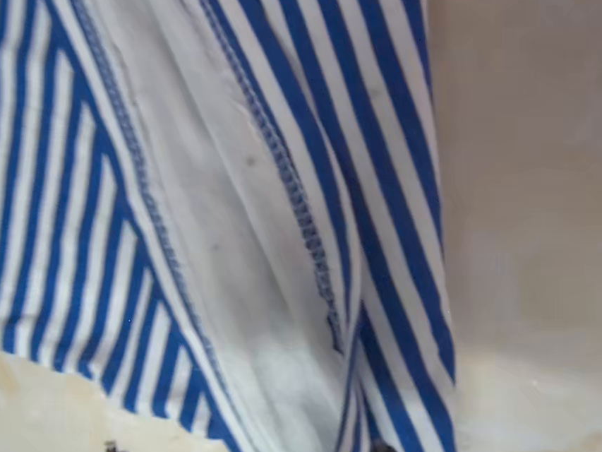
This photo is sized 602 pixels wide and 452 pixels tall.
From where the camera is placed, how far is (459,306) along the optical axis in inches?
5.44

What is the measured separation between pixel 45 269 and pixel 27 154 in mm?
35

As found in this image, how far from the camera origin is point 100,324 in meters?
0.148

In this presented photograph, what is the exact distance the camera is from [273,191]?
0.438 feet

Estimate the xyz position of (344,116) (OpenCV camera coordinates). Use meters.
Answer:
(0.011, -0.028, 0.131)

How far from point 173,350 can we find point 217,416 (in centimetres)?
2.3

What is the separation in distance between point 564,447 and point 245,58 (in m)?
0.133

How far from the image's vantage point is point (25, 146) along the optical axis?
0.462 ft

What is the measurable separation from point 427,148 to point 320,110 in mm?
30

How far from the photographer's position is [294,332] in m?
0.139

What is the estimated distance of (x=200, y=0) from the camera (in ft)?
0.417

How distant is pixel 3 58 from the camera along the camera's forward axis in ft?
0.450

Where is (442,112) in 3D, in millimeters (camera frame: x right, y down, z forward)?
(37, -29, 131)

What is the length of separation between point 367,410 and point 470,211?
0.061m

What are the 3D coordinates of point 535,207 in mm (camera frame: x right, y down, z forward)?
(61, -5, 133)

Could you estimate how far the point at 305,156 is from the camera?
5.16 inches

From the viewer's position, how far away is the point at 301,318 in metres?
0.138

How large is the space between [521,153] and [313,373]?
0.080m
